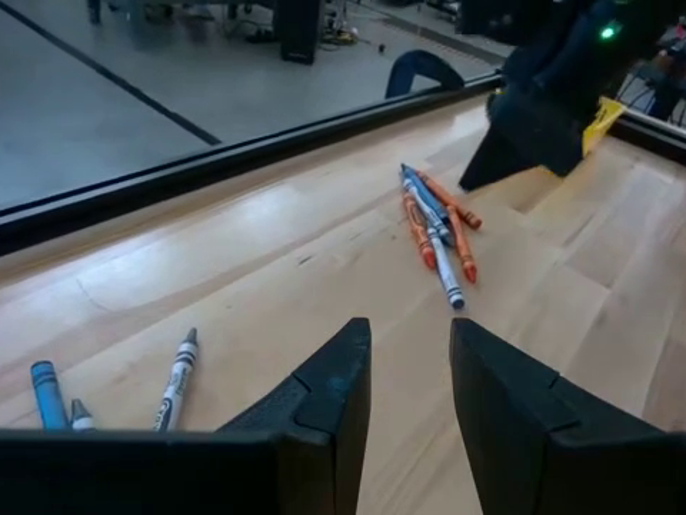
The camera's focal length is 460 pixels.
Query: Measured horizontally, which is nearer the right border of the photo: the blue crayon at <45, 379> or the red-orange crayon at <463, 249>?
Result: the red-orange crayon
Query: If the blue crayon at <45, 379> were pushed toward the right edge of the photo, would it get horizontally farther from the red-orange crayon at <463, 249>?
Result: no
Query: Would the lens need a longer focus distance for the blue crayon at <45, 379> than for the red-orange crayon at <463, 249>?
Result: no
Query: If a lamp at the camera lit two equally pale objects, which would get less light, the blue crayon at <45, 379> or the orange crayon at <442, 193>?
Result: the orange crayon
